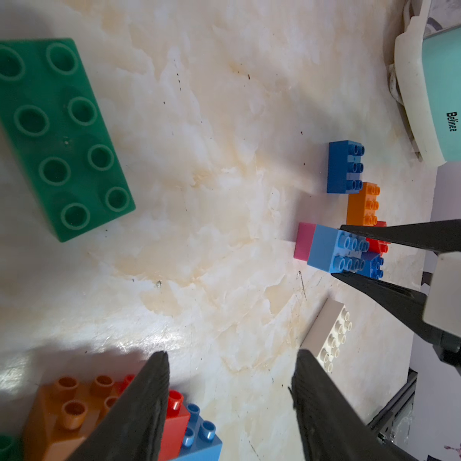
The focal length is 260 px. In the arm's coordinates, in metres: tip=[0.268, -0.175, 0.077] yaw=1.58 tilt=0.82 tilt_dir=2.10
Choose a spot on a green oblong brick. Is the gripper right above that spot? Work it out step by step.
Green oblong brick: pixel (48, 135)
Spot straight below the gripper: (150, 311)
Error right in the image: about -0.045 m
Error up in the image: about 0.078 m
Image right, in the arm's axes = (cos(yaw), sin(yaw)) = (cos(1.58), sin(1.58)) = (-0.009, 1.000)
Image up, in the arm's axes = (-sin(yaw), cos(yaw)) = (-1.000, -0.009)
Move = error right * image right + error up * image up = -0.045 * (-0.009, 1.000) + 0.078 * (-1.000, -0.009) = (-0.078, -0.046) m
New position = tip + move = (0.268, -0.175) + (-0.078, -0.046) = (0.190, -0.221) m
Distance to move = sqrt((-0.078)^2 + (-0.046)^2) = 0.091 m
Lined up (within 0.02 m)? 0.091 >= 0.02, so no
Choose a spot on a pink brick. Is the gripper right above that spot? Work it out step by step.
Pink brick: pixel (304, 241)
Spot straight below the gripper: (150, 311)
Error right in the image: about 0.137 m
Error up in the image: about 0.022 m
Image right, in the arm's axes = (cos(yaw), sin(yaw)) = (cos(1.58), sin(1.58)) = (-0.009, 1.000)
Image up, in the arm's axes = (-sin(yaw), cos(yaw)) = (-1.000, -0.009)
Move = error right * image right + error up * image up = 0.137 * (-0.009, 1.000) + 0.022 * (-1.000, -0.009) = (-0.023, 0.137) m
New position = tip + move = (0.268, -0.175) + (-0.023, 0.137) = (0.245, -0.038) m
Distance to move = sqrt((-0.023)^2 + 0.137^2) = 0.139 m
Lined up (within 0.02 m)? 0.139 >= 0.02, so no
